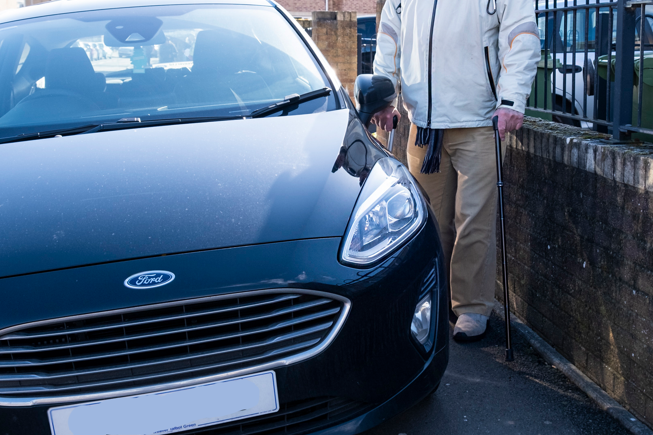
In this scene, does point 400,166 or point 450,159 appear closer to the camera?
point 400,166

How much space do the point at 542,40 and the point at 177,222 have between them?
9.23 feet

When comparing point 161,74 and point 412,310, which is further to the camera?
point 161,74

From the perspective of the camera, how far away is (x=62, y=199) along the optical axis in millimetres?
2806

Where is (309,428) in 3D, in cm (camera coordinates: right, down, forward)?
(-5, 61, 260)

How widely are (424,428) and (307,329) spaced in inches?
37.3

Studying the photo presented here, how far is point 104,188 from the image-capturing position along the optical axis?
2855mm

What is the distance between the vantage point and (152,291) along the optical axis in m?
2.40

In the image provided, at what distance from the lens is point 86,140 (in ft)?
10.7

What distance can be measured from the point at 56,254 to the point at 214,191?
503mm

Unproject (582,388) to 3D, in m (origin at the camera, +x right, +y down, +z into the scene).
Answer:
(1.03, 0.69, 3.47)

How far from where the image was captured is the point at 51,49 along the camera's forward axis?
154 inches

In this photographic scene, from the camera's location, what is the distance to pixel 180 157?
3051mm

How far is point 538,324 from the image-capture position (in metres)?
4.10

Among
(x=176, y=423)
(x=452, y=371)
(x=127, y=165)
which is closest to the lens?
(x=176, y=423)

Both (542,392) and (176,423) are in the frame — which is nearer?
(176,423)

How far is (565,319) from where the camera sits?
12.4ft

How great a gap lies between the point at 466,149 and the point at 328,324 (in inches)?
70.2

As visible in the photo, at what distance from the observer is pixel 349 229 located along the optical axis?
2657mm

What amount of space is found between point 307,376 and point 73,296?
26.1 inches

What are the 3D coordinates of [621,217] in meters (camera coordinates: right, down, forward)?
(1.11, 0.00, 3.21)

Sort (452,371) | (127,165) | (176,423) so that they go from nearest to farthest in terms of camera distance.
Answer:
(176,423) → (127,165) → (452,371)

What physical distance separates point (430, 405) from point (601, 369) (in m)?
0.70
